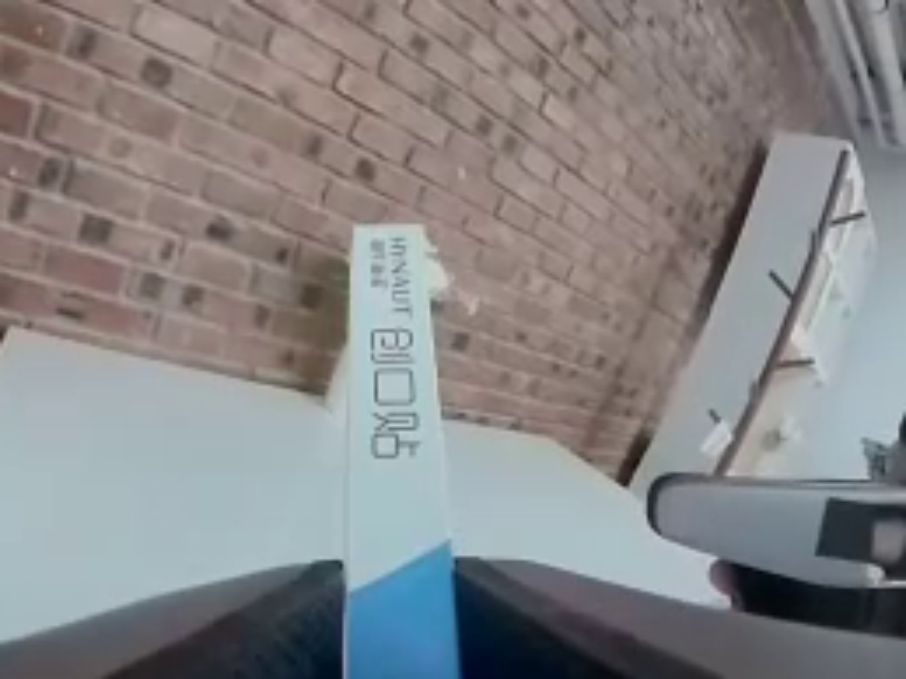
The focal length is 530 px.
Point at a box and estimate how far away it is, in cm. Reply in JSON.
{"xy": [393, 498], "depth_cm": 10.5}
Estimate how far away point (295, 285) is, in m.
0.875
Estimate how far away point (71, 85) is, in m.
0.610
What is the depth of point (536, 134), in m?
1.052
